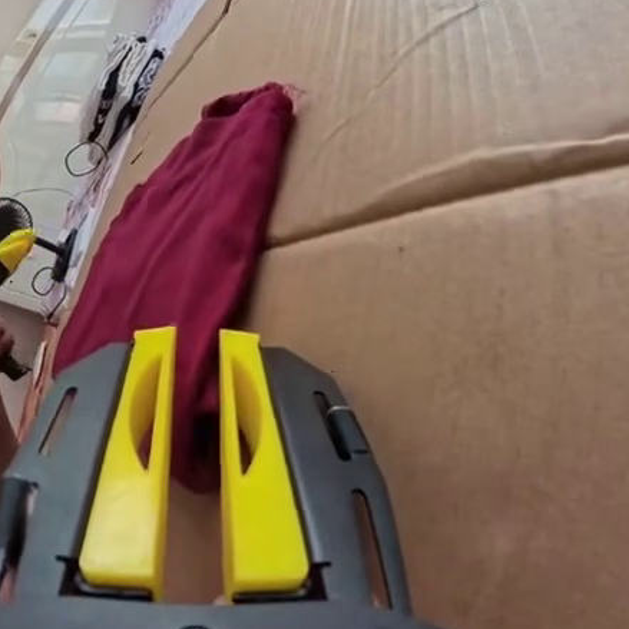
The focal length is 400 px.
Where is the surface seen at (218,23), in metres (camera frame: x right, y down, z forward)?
(-0.182, -0.703, 0.812)

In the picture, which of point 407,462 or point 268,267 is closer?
point 407,462

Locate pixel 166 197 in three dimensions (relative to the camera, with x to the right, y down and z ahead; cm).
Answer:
(-19.4, -16.4, 50.9)

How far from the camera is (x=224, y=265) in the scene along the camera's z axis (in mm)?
300

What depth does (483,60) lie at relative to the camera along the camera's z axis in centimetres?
20.0

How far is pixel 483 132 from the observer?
0.19m

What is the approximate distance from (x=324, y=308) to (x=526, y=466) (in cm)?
13.9

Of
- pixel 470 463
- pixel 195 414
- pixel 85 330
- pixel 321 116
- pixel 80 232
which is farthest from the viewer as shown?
pixel 80 232

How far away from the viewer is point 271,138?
1.069ft

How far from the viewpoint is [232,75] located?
21.59 inches

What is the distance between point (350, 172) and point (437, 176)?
0.235 ft

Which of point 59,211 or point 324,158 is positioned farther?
point 59,211

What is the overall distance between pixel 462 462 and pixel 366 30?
329 mm

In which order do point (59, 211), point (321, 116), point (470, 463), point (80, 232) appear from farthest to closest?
point (59, 211) > point (80, 232) > point (321, 116) > point (470, 463)

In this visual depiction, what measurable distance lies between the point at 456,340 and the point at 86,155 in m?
2.19

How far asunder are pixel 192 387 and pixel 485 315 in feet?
0.60

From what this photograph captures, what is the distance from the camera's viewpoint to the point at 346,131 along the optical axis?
0.911 feet

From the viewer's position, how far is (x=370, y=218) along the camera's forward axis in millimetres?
234

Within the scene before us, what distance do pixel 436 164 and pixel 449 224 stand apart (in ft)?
0.12

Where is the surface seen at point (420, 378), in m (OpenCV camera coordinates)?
(0.048, 0.028, 0.178)

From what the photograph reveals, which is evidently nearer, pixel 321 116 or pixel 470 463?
pixel 470 463

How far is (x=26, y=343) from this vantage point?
70.15 inches

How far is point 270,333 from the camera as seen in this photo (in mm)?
268
